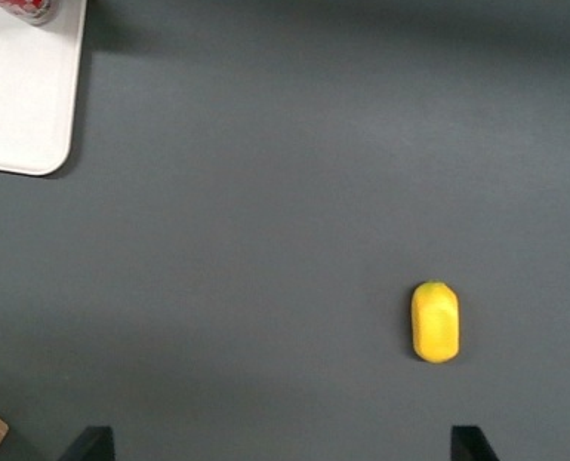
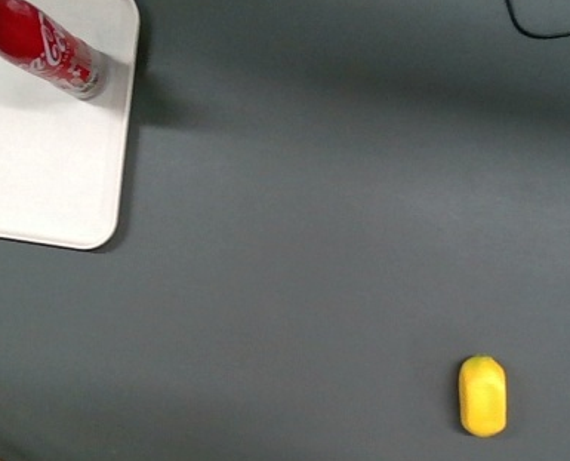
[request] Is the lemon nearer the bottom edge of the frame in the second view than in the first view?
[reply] Yes
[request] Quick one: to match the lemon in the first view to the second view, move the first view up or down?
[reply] Down
